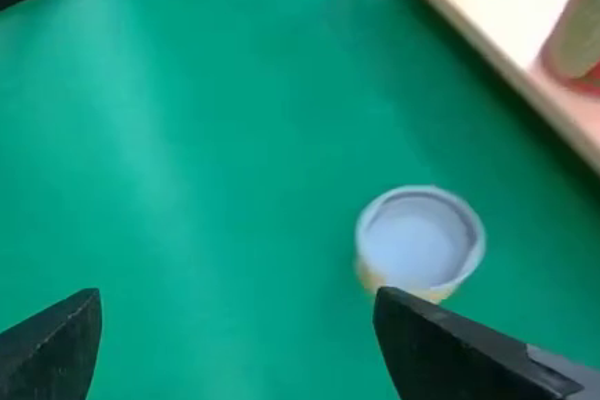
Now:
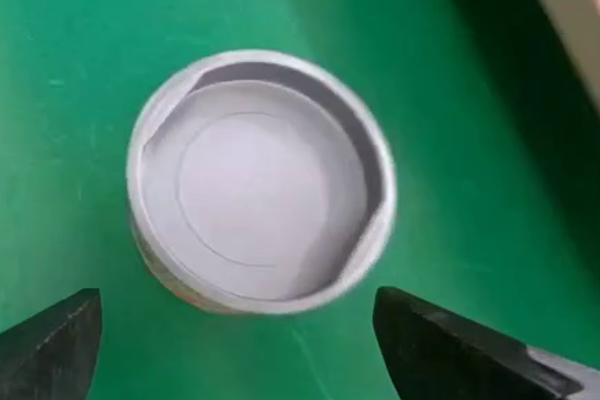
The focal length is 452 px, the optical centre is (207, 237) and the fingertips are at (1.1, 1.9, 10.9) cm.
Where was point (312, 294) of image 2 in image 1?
[446, 283]
